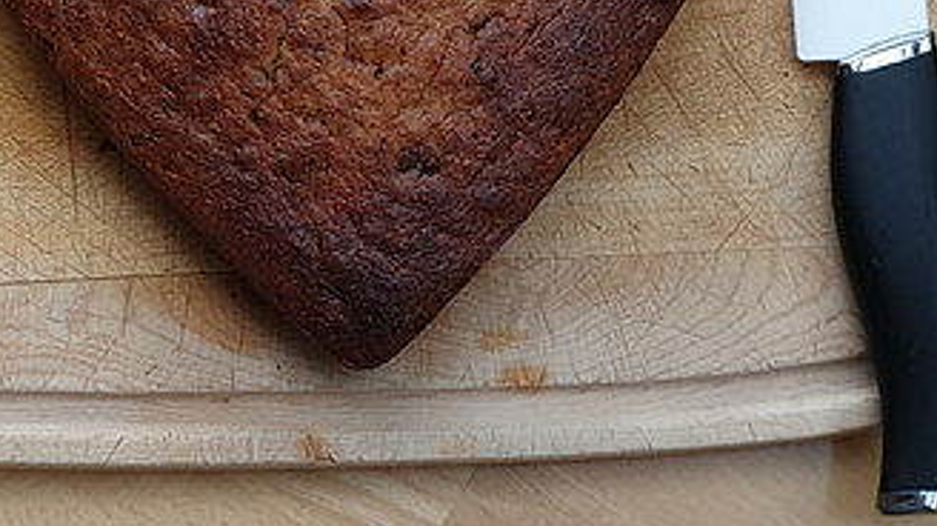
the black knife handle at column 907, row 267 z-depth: 0.71 metres
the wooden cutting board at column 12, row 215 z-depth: 0.73 metres
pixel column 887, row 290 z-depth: 0.71 metres
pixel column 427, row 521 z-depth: 0.72 metres
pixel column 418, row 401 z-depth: 0.72 metres
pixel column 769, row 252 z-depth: 0.73 metres
